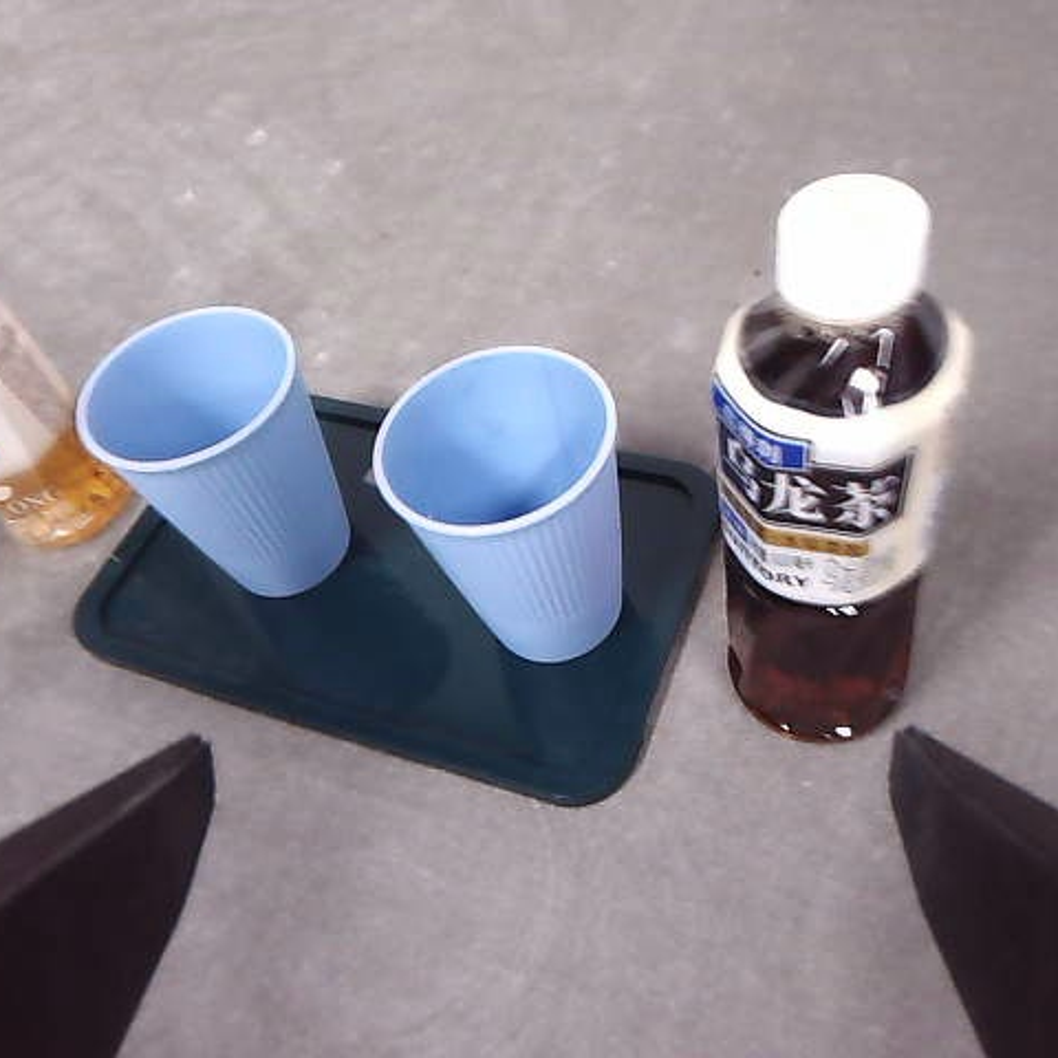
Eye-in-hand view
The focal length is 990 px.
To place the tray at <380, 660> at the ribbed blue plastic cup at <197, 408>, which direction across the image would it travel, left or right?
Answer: Left.
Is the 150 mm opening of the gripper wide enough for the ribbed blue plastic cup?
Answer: Yes.
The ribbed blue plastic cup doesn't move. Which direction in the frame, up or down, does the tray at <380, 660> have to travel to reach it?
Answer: Up.
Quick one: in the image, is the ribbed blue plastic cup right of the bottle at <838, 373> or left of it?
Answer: Left.
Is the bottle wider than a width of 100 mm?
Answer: No.
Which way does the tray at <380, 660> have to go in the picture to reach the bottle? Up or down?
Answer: Up.
